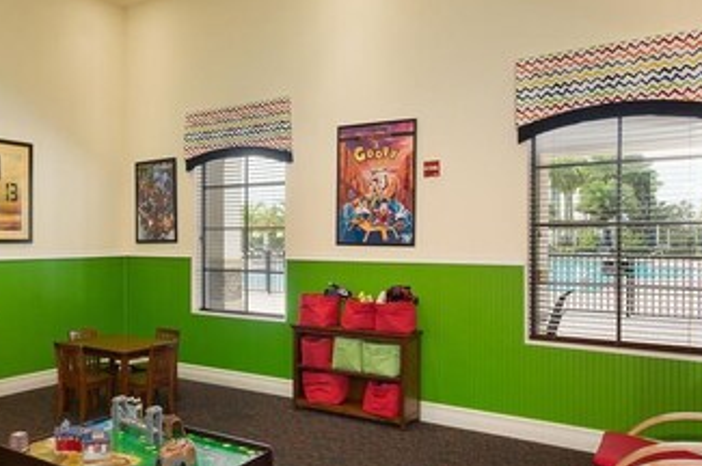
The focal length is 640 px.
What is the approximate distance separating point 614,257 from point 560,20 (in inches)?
66.6

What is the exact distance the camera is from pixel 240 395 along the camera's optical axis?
5719mm

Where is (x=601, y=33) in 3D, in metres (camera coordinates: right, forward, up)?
(1.63, 4.77, 1.33)

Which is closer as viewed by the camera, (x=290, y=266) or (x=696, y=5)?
(x=696, y=5)

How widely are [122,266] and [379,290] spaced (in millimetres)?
3009

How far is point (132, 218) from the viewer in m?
6.73

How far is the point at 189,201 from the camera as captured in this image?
20.9 ft

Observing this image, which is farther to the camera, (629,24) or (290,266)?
(290,266)

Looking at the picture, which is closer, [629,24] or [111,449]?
[111,449]

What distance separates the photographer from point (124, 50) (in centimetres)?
684

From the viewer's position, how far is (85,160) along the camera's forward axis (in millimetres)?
6325

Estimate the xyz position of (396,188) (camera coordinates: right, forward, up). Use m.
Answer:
(0.33, 5.37, 0.35)

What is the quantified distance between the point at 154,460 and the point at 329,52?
3.90m

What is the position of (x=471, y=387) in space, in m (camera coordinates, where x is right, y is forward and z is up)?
(0.88, 5.08, -1.19)

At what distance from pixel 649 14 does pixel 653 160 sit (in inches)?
37.3

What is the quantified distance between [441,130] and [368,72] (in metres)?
0.84

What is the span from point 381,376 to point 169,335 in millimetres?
1804

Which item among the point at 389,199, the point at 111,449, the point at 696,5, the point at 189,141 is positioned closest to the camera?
the point at 111,449

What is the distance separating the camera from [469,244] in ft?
16.8

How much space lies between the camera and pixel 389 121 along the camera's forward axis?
17.8 feet

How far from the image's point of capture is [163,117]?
657 centimetres

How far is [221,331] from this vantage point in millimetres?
6183

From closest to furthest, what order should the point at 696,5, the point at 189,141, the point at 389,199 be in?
1. the point at 696,5
2. the point at 389,199
3. the point at 189,141
